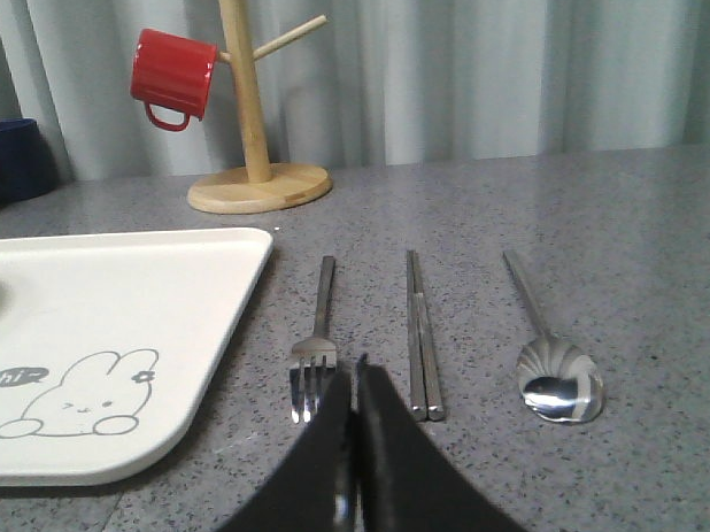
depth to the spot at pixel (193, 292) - 15 in
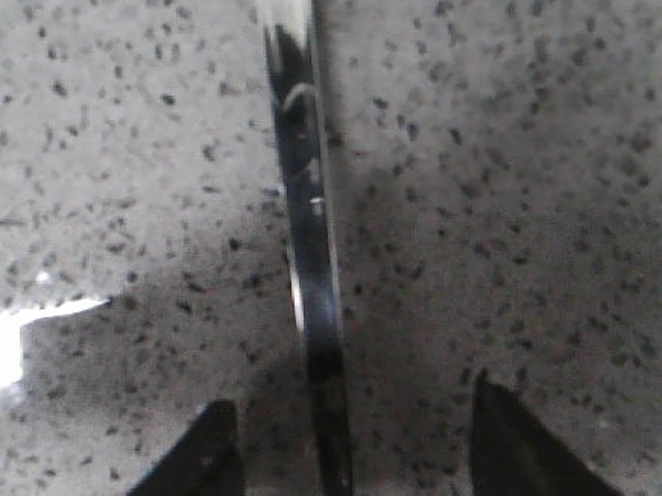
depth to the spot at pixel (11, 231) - 5 in
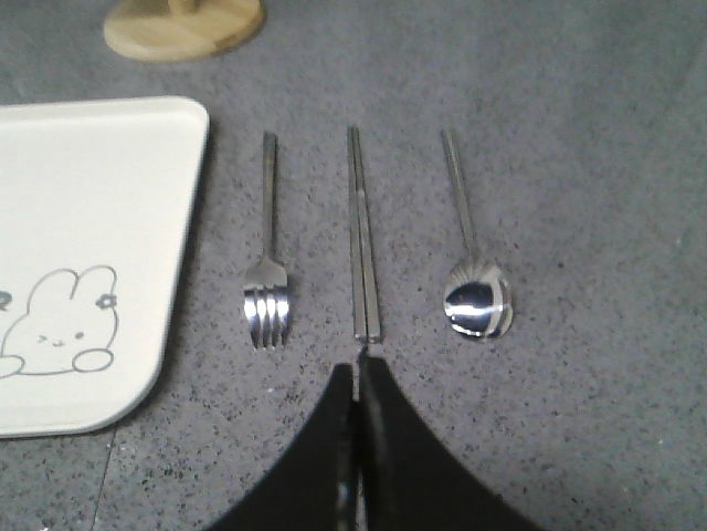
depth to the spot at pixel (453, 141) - 15 in
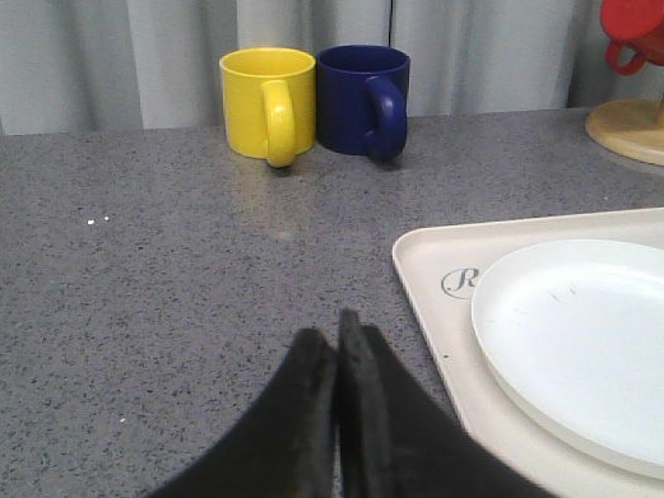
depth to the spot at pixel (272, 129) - 20 in
